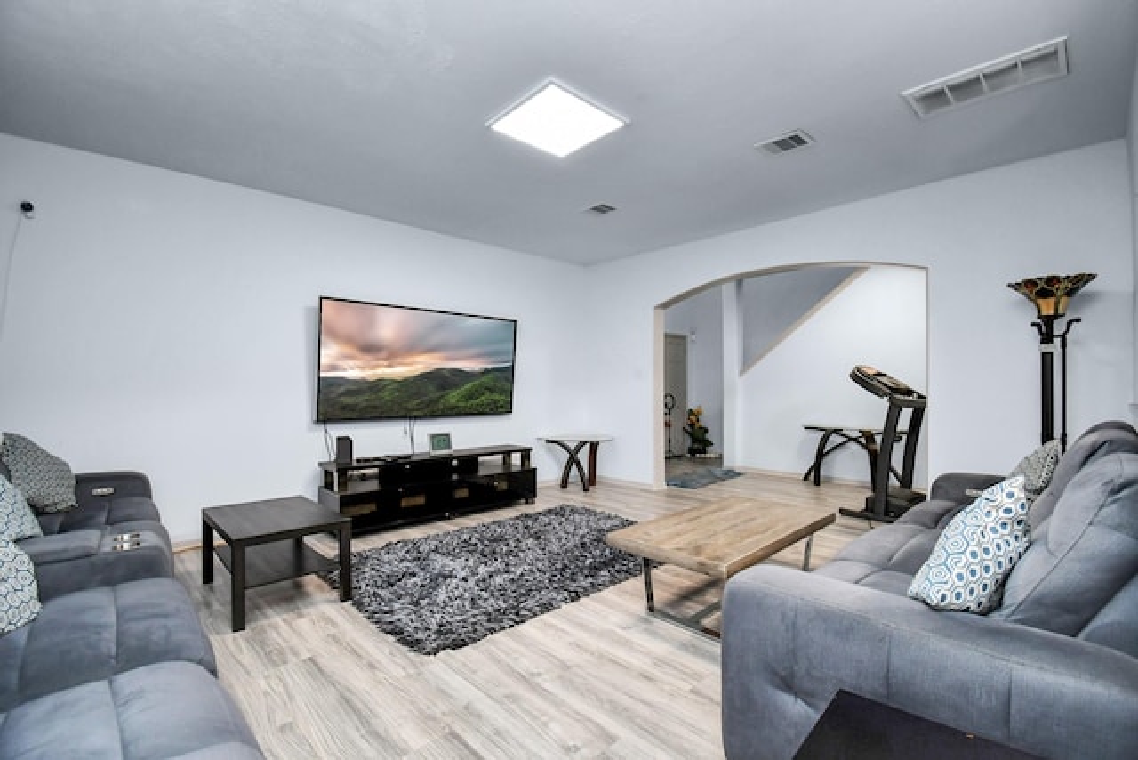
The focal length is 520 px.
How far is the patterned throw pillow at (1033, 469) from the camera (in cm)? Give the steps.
Endpoints: (1062, 446), (1024, 484)
True size ≈ 25.2 cm
Size in pixels = sqrt((1062 - 1024)^2 + (484 - 446)^2) = 54 px
Depth = focal length * true size / size in pixels = 520 * 25.2 / 54 = 242.7 cm
